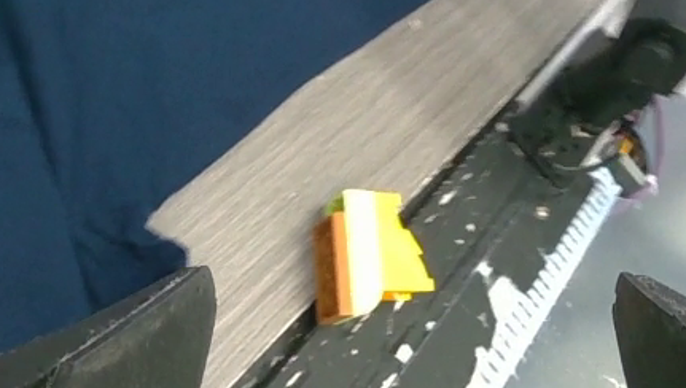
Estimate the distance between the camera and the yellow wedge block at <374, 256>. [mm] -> 425
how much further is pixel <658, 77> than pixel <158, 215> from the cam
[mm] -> 98
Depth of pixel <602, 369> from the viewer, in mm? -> 524
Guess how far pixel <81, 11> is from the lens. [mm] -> 421
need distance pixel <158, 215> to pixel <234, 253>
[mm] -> 49
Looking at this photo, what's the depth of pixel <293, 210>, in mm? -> 447
